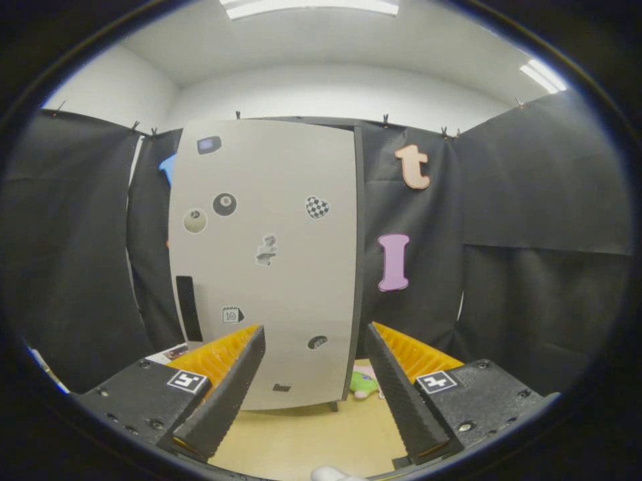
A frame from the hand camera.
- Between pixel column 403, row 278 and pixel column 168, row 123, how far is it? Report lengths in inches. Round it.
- Just about 69 in.
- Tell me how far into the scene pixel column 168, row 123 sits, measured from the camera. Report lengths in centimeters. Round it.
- Maybe 96 cm.
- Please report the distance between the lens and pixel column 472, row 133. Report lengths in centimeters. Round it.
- Somewhere near 84 cm.
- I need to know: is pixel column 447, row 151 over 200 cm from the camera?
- no
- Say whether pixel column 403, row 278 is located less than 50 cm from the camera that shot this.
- no
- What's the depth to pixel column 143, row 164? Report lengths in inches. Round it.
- Pixel column 143, row 164 sits about 31 in away.
